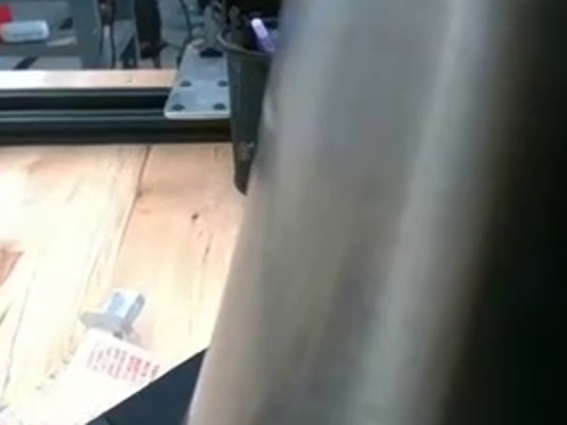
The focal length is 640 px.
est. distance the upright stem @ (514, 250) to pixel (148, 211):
30.3 cm
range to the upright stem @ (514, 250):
4.8 cm
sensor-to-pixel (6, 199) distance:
35.0 cm
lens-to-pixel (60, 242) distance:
31.6 cm
